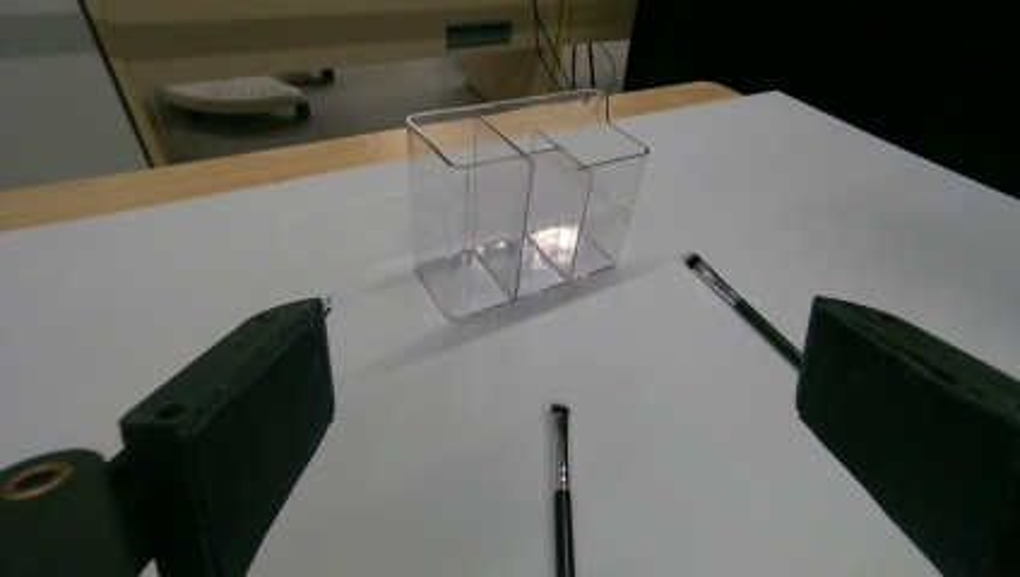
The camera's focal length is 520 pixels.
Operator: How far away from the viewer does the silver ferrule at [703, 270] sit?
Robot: About 36.1 cm
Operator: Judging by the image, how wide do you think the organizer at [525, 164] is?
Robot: About 13.2 cm
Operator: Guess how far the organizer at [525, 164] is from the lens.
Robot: About 25.7 cm
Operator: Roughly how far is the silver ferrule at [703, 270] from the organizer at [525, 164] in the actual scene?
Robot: About 17.1 cm
